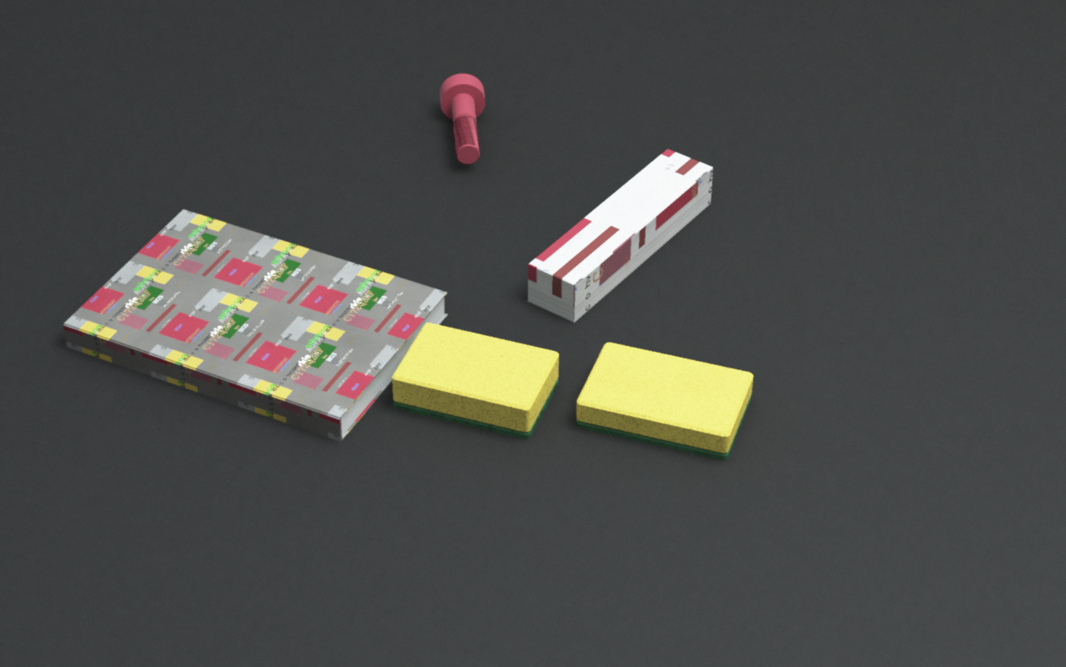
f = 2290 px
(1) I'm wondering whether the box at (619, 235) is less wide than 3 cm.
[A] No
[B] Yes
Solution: A
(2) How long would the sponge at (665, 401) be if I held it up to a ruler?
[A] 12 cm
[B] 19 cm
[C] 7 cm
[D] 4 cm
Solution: A
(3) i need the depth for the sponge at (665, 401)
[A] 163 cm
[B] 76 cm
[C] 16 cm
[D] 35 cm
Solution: A
